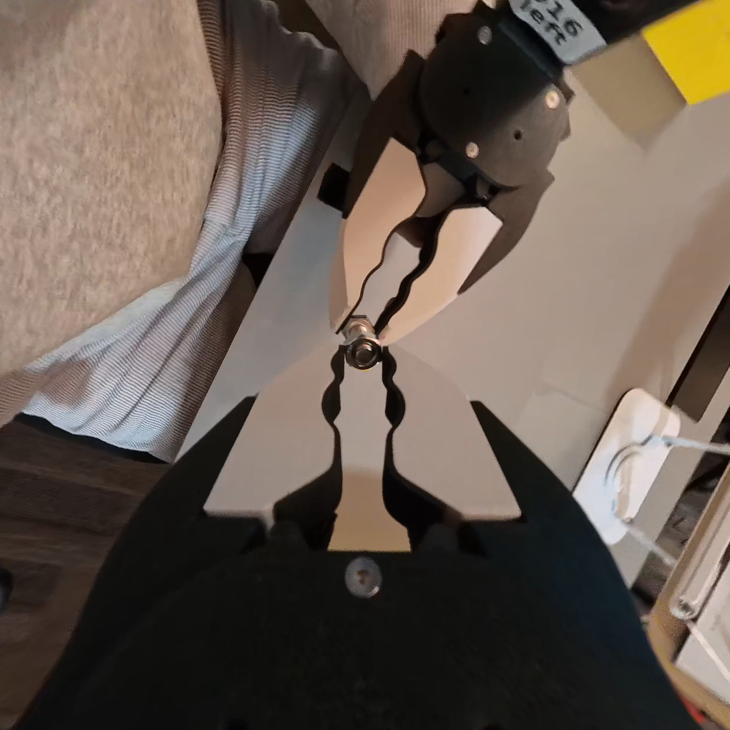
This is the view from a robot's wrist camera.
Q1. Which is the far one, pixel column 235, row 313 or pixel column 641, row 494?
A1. pixel column 641, row 494

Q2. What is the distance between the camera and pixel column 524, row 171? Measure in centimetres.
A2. 14.6 centimeters

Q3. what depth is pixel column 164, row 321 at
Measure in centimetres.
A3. 28.4 centimeters

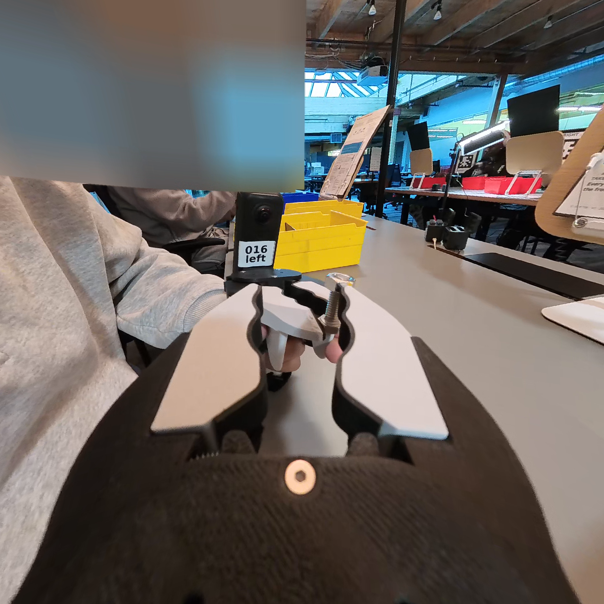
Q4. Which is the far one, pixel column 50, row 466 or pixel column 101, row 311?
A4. pixel column 101, row 311

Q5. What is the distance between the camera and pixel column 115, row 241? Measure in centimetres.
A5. 34.0 centimeters

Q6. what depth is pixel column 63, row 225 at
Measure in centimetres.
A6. 26.4 centimeters

